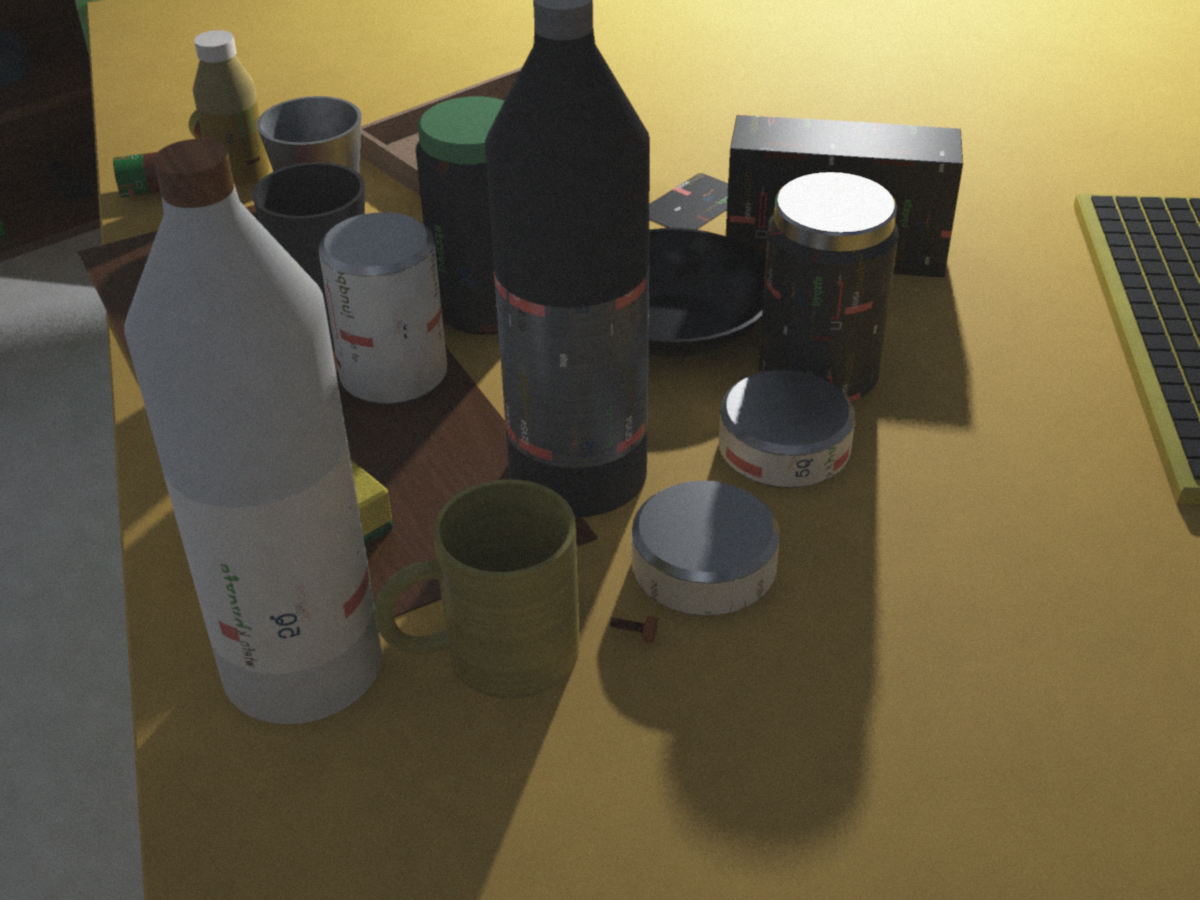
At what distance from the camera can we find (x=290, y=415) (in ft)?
2.091

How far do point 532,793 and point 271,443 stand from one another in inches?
8.87

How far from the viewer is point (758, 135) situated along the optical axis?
3.449ft

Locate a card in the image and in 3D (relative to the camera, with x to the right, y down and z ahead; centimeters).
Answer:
(691,203), at (7.5, -20.1, 116.5)

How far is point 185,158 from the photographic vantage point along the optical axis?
589mm

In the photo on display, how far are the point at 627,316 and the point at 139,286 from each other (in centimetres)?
27.8

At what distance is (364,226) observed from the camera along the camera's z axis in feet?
3.058

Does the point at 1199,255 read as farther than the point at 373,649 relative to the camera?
Yes

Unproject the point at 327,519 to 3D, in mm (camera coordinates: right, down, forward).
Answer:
(-131, 33, 687)

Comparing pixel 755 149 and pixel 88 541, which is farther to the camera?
pixel 88 541

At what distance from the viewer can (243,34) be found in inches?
56.41

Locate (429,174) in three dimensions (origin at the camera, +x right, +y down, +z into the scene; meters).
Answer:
(-0.114, -0.183, 0.953)

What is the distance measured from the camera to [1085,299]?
105.3 cm

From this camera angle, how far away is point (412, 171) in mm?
1174

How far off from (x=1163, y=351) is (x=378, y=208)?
2.004ft

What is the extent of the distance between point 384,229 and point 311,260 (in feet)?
0.235

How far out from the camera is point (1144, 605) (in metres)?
0.816

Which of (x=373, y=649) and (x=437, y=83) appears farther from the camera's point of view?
(x=437, y=83)
